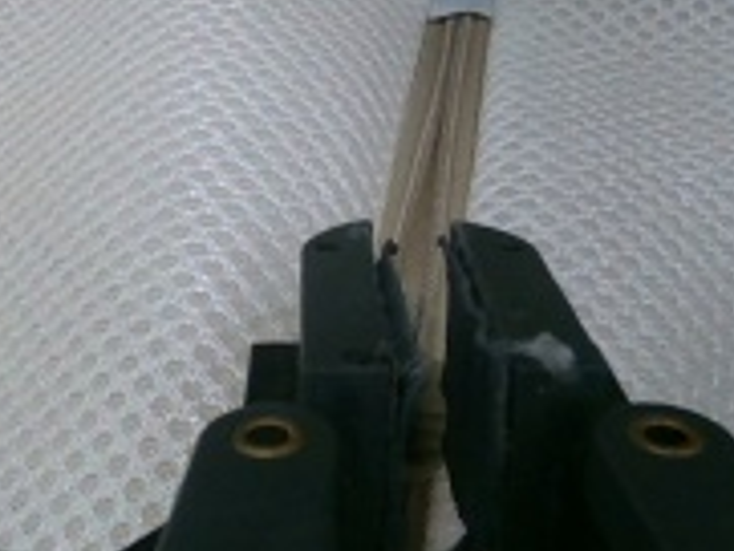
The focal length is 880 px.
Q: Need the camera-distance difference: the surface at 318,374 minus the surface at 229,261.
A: Roughly -6.7 cm
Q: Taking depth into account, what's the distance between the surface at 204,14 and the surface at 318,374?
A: Roughly 11.1 cm
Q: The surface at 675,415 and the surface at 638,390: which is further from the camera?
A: The surface at 638,390
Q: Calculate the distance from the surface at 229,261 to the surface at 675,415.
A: Roughly 8.6 cm
